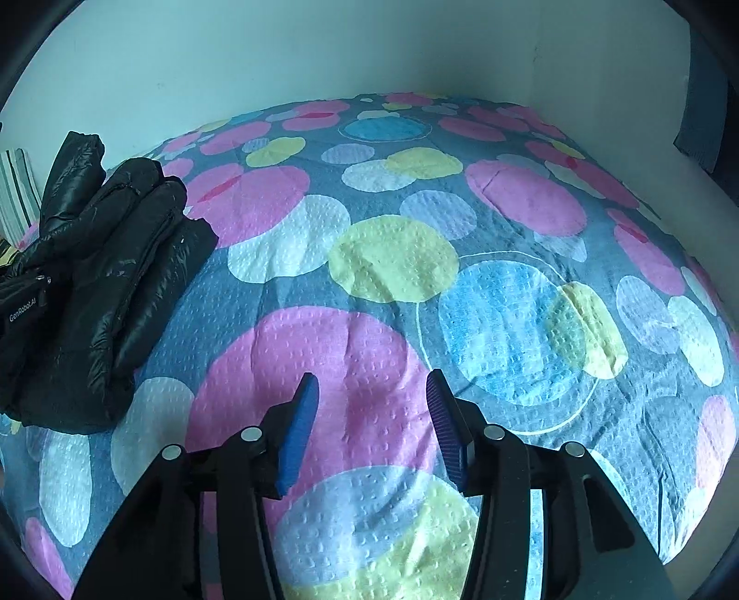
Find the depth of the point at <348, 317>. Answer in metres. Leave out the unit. 0.179
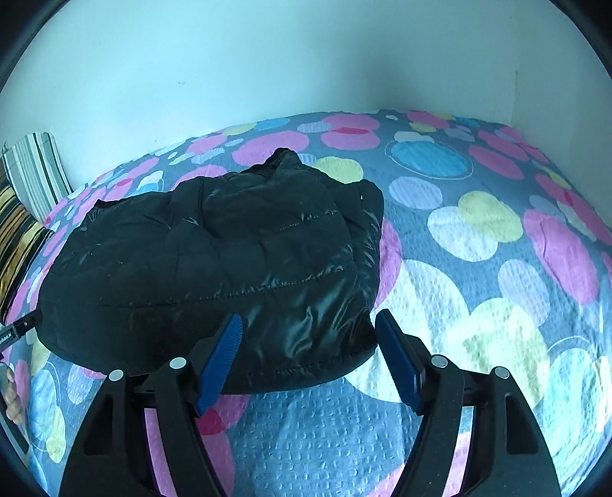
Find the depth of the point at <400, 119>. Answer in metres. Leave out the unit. 0.491
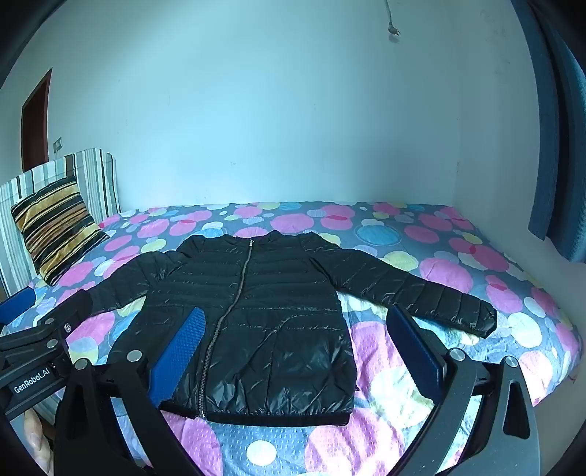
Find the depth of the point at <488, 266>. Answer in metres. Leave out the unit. 0.512
